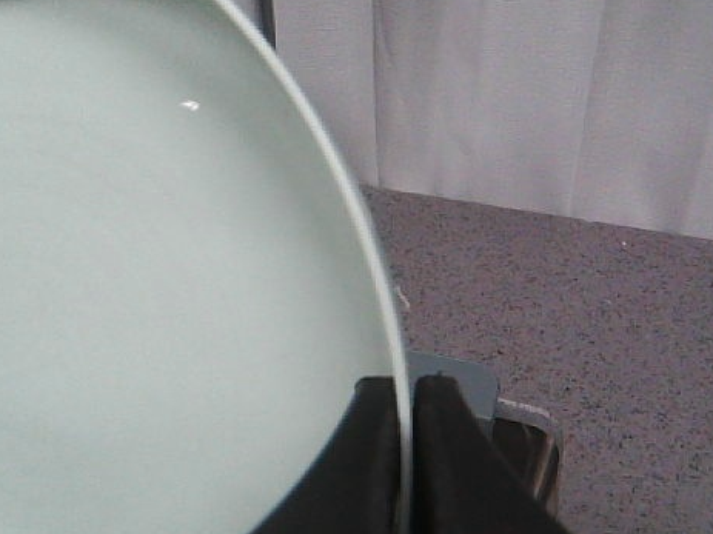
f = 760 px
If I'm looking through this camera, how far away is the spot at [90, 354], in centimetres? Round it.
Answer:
16 cm
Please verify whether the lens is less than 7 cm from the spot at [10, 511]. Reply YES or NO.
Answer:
NO
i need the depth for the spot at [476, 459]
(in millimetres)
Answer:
90 mm
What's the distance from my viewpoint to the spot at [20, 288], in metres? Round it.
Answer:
0.16 m
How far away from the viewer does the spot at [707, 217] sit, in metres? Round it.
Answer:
0.51 m
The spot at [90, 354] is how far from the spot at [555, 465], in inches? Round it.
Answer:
12 in
